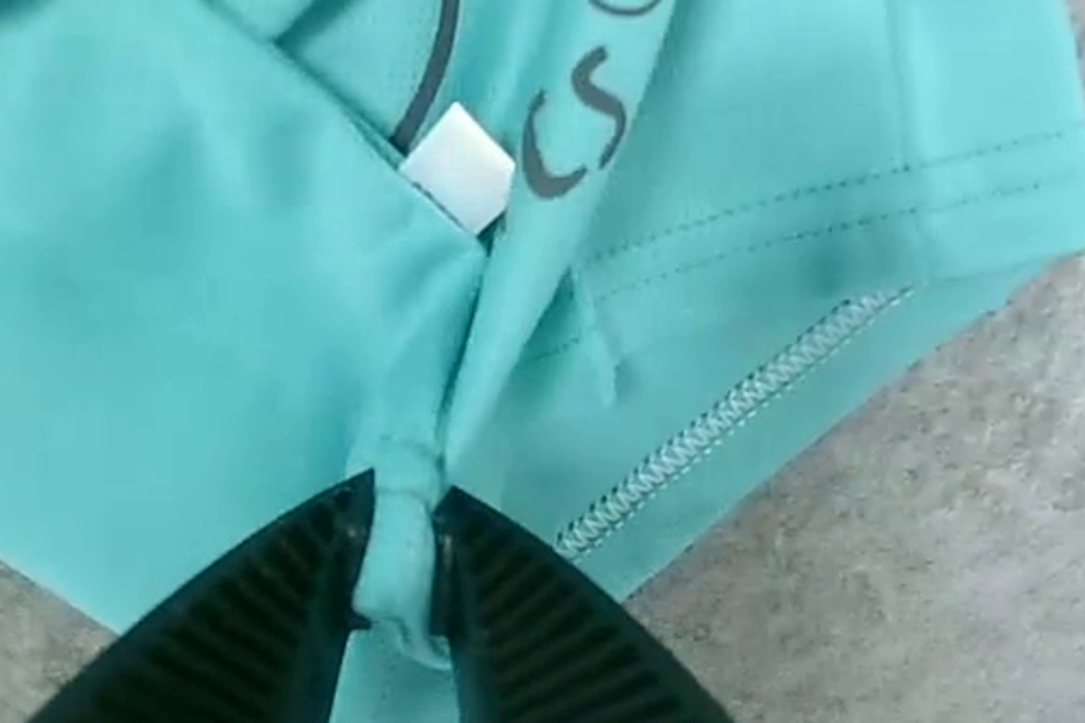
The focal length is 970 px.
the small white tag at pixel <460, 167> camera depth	13 cm
